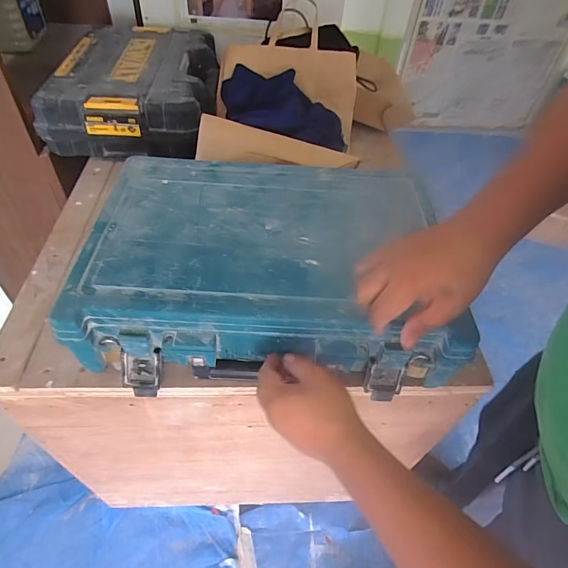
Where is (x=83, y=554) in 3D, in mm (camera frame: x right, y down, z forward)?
(-500, 676, 980)

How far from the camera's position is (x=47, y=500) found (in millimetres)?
1036

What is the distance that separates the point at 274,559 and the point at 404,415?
0.671 meters

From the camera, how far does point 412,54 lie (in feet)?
6.898

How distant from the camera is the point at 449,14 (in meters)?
1.963

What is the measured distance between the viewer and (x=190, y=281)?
0.458 meters

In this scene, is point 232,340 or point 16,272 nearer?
point 232,340

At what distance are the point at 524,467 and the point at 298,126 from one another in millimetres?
632

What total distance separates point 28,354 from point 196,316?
0.257 meters

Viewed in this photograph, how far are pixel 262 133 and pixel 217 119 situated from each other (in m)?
0.083

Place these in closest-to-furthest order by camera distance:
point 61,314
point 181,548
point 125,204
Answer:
point 61,314
point 125,204
point 181,548

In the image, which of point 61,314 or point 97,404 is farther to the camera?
point 97,404

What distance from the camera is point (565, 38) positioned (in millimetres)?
2070

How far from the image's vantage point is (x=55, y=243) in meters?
0.650

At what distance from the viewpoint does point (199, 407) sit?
0.545 meters

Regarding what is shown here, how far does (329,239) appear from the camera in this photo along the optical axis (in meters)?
0.521

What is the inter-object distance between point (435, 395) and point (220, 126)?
0.561 metres

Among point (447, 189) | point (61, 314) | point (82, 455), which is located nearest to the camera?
point (61, 314)

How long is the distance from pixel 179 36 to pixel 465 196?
1.568m

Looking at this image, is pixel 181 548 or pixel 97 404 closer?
pixel 97 404

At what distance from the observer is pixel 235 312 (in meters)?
0.433

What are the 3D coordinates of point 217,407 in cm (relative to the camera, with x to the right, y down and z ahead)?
(-9.3, 17.1, 54.9)

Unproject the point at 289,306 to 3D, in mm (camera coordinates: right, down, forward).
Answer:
(6, 25, 447)
